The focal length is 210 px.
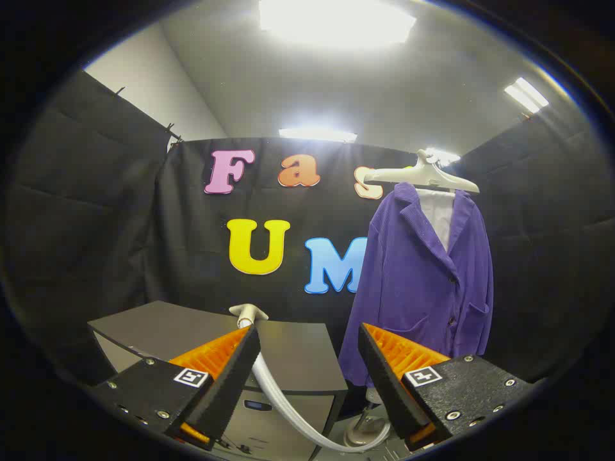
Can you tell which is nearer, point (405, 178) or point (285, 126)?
point (405, 178)

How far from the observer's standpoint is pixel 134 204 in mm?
762

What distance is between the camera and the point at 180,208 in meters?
0.94

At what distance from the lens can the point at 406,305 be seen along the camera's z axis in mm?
411

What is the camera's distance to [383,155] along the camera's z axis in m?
1.18

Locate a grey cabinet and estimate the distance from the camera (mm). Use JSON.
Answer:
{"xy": [296, 349], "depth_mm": 339}

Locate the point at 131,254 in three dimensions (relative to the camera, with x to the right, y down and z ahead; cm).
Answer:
(-83.8, 11.9, 73.4)

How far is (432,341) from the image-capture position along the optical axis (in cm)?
37.5

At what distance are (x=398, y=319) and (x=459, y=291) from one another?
0.18 metres

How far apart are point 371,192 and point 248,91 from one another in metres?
1.97

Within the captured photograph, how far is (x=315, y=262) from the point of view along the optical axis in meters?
1.00

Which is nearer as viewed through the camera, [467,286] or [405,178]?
[467,286]

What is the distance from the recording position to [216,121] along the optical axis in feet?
7.22

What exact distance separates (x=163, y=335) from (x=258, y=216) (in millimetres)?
811

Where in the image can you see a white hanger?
(425,176)

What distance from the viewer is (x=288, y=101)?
6.736 ft

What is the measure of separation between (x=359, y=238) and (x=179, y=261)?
0.91 metres

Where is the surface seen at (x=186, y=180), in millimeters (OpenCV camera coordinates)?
(-650, -318, 973)

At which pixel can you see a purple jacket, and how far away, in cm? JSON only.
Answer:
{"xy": [426, 282], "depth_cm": 42.1}

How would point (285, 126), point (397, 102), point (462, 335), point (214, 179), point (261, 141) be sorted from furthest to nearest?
point (285, 126) > point (397, 102) > point (261, 141) > point (214, 179) > point (462, 335)
